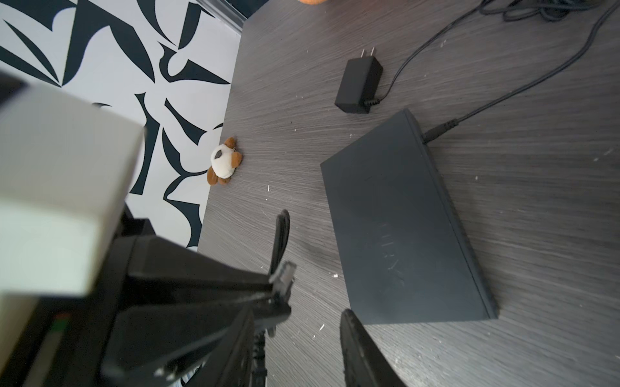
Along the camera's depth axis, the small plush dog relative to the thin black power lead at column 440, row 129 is farther.
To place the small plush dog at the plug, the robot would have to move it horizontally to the right in the image.
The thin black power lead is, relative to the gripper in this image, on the right.
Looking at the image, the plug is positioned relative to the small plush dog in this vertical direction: up.
